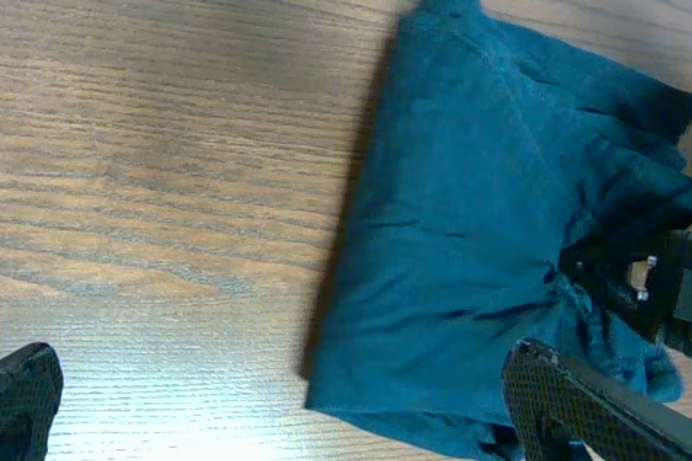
Along the approach axis only, how far from the fingertips to the cloth @ (524, 163) (inches)?
9.9 inches
is the gripper right of the cloth @ (524, 163)
Return a boolean.
false
